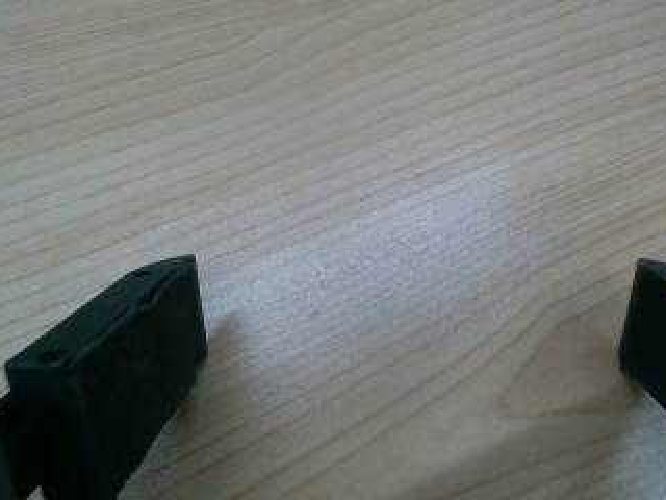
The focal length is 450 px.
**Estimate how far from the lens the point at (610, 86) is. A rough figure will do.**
13 cm.

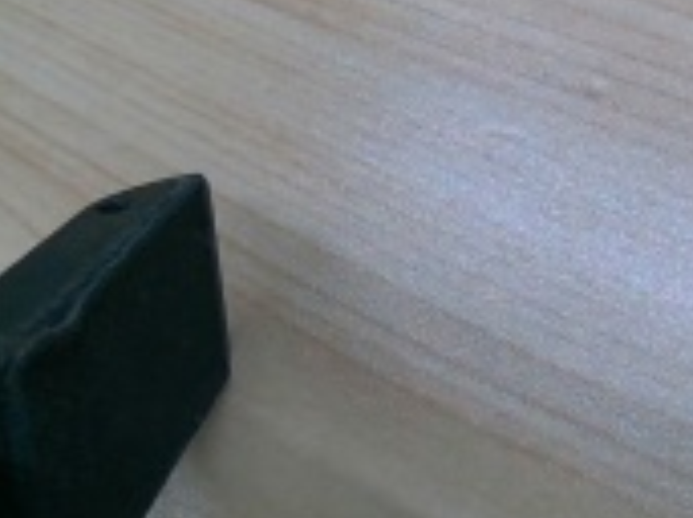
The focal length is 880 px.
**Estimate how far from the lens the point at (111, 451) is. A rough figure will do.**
8 cm.

